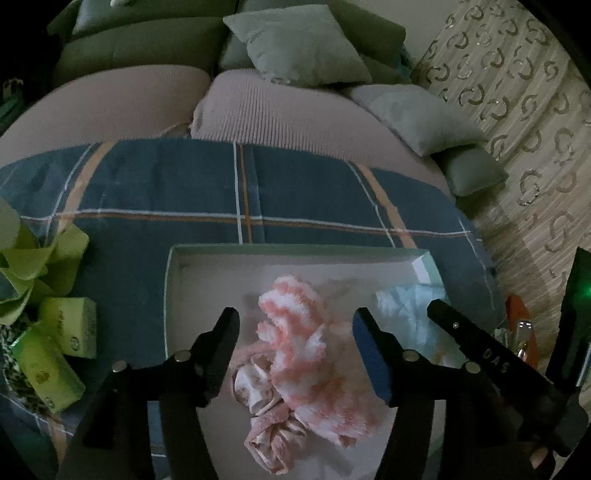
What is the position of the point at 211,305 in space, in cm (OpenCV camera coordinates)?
(-6.6, 4.2, 16.8)

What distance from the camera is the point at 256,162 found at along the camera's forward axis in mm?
282

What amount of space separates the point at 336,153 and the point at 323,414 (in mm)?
407

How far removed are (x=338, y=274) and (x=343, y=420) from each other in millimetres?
144

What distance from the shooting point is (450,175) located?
578 mm

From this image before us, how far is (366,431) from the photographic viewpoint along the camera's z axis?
0.106 m

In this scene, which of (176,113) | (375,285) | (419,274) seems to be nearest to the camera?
(375,285)

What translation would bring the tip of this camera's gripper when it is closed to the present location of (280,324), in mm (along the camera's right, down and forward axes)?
(-9, 11, 10)

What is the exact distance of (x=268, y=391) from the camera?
0.419 ft

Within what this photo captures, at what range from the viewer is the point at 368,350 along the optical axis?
3.54 inches

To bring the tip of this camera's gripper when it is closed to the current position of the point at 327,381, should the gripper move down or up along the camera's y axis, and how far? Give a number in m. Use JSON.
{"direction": "down", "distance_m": 0.039}

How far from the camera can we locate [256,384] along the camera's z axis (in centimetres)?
12.9

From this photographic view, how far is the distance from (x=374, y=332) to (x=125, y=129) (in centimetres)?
43.8

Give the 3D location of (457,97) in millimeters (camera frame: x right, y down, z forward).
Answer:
(883, -849, 764)

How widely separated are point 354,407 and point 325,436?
33mm

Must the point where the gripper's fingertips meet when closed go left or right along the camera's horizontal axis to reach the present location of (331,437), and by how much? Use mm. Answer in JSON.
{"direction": "right", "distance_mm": 25}

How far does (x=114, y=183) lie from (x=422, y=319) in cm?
36.0

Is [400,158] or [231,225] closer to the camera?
[231,225]

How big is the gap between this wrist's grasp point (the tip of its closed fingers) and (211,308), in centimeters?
7.5

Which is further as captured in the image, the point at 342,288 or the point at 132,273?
the point at 342,288

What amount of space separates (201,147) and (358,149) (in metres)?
0.317

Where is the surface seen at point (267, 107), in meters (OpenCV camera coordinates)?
(-0.058, -0.308, 0.404)

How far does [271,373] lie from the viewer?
122 mm

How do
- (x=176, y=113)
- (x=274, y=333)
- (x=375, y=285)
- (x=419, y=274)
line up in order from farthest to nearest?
(x=176, y=113) > (x=419, y=274) > (x=375, y=285) > (x=274, y=333)

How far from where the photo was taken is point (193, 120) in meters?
0.355

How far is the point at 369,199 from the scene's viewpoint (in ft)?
1.064

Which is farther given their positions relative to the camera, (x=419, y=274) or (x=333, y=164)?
(x=333, y=164)
